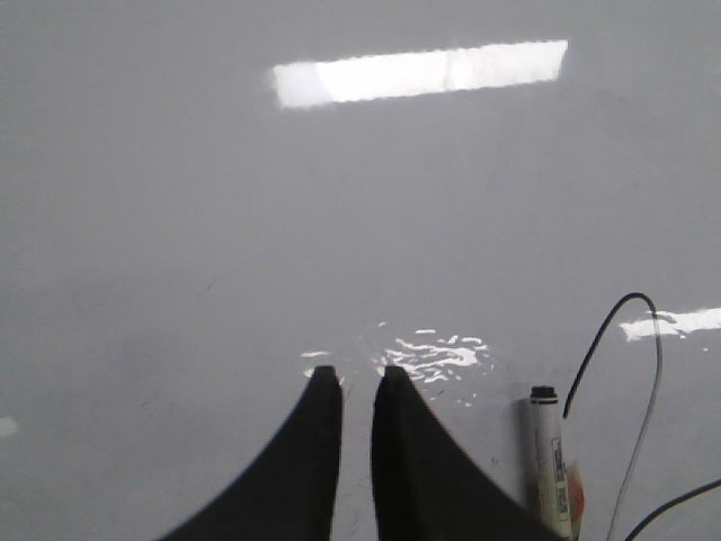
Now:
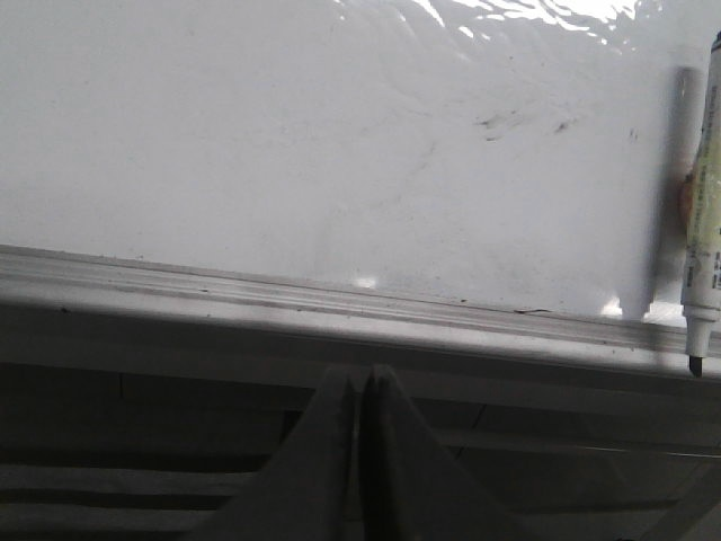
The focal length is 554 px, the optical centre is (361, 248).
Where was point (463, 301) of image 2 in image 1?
out of view
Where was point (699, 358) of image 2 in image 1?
out of view
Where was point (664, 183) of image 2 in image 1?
[524, 488]
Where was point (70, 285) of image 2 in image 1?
out of view
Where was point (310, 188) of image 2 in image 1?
out of view
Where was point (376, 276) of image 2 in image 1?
out of view
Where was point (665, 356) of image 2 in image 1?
out of view
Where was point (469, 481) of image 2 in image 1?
on the gripper
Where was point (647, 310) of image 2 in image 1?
out of view
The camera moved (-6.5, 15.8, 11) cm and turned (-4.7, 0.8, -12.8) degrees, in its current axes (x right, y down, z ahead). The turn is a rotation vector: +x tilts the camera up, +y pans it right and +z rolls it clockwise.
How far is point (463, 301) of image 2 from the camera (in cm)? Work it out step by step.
In image 1: out of view, so can't triangulate
Estimated depth ≈ 21.3 cm
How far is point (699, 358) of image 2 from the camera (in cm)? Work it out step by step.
In image 1: out of view, so can't triangulate
Estimated depth ≈ 21.5 cm
